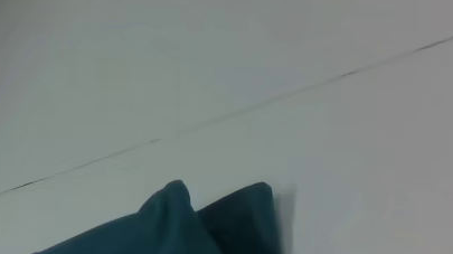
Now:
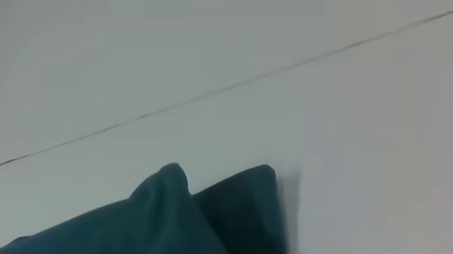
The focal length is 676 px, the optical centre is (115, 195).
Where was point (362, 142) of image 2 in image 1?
[353, 162]
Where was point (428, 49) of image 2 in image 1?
[415, 77]
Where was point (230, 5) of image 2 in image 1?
[235, 38]
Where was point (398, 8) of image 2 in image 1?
[388, 40]
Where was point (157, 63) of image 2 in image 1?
[165, 92]
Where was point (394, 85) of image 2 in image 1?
[383, 110]
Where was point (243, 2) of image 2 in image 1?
[246, 36]
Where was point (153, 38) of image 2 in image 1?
[163, 69]
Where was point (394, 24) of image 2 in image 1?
[384, 54]
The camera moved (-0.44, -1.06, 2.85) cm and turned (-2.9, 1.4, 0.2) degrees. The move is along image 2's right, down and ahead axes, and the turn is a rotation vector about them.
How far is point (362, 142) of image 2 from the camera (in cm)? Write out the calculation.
Same point in image 1: (353, 162)
Lens distortion: small
With the camera's turn undone = (353, 162) rotated by (2.9, -1.4, -0.2) degrees = (335, 127)
Parallax in x = 335 − 362 = -27 px
Pixels from centre = 335 − 115 = 220 px
Depth = (focal length × move right − pixels from centre × move ahead) ÷ parallax = (676 × (-0.44) − 220 × 2.85) ÷ (-27) = (-297.44 − 627) ÷ (-27) = -924.44 ÷ (-27) = 34.2 cm
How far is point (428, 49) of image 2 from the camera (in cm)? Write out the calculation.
Same point in image 1: (415, 77)
Lens distortion: small
With the camera's turn undone = (415, 77) rotated by (2.9, -1.4, -0.2) degrees = (398, 42)
Parallax in x = 398 − 428 = -30 px
Pixels from centre = 398 − 115 = 283 px
Depth = (focal length × move right − pixels from centre × move ahead) ÷ parallax = (676 × (-0.44) − 283 × 2.85) ÷ (-30) = (-297.44 − 806.55) ÷ (-30) = -1103.99 ÷ (-30) = 36.8 cm
